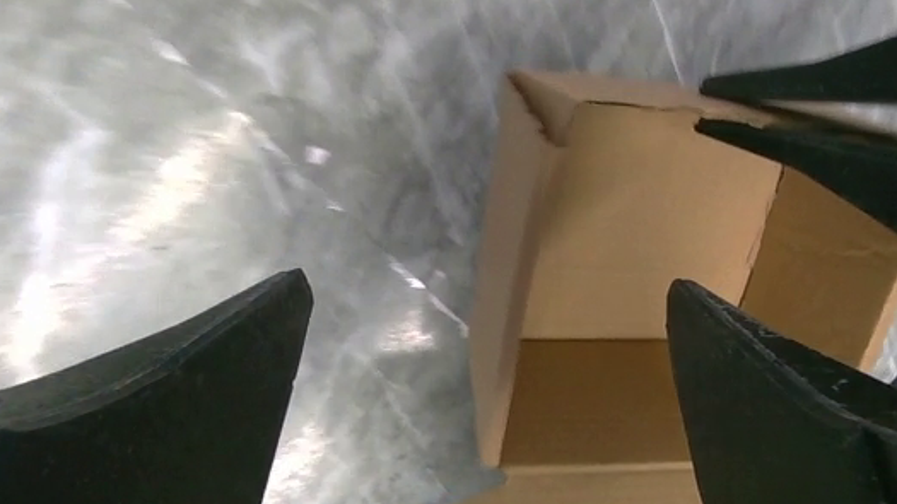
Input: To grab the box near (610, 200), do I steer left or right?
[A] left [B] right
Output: B
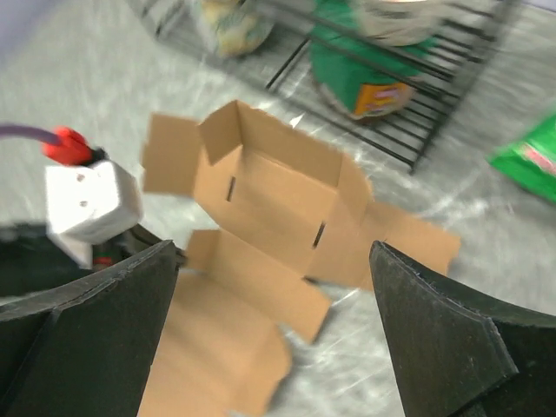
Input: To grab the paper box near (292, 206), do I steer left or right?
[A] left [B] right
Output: B
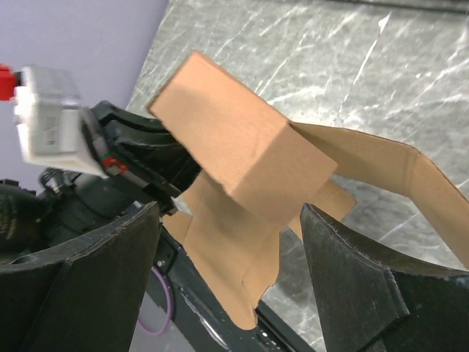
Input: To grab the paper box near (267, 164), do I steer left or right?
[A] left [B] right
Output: B
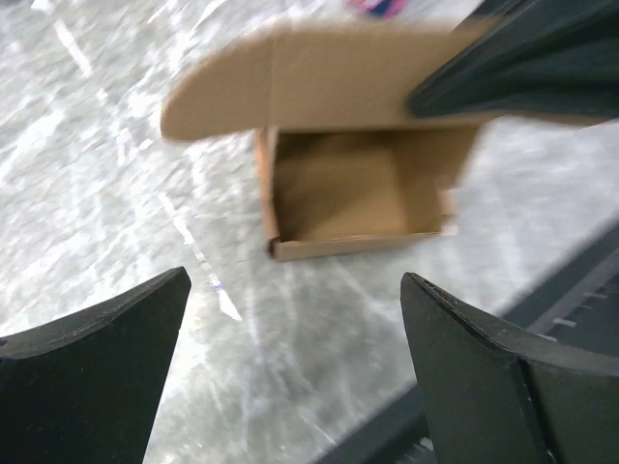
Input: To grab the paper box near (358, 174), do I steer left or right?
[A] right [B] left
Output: A
